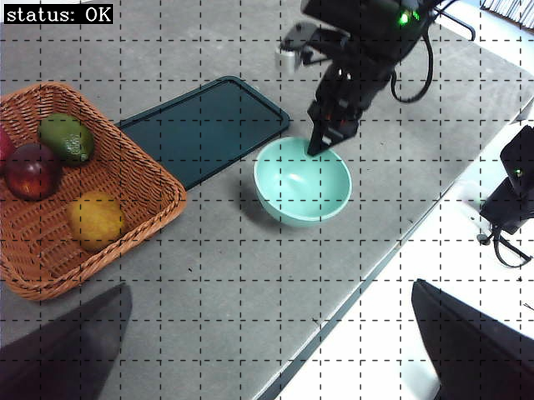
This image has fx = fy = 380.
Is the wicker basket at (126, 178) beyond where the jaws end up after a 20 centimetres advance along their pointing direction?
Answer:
Yes.
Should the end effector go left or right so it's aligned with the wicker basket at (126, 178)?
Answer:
Left.
